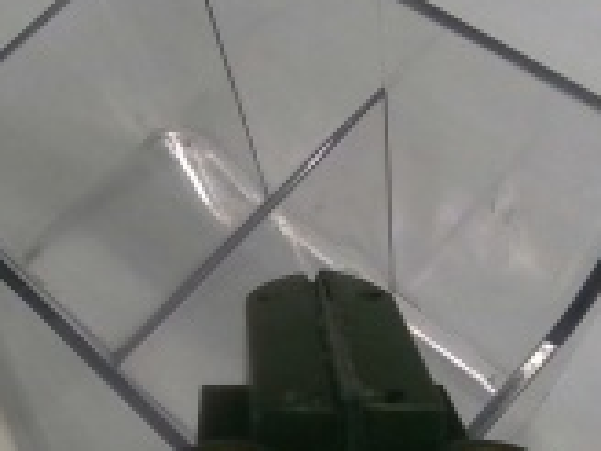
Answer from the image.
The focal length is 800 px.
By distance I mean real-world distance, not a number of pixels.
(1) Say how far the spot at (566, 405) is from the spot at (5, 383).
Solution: 13.5 cm.
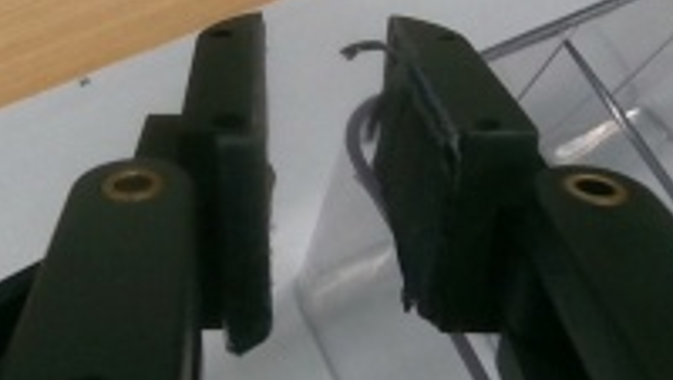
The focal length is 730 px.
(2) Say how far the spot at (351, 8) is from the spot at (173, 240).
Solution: 17.4 cm.
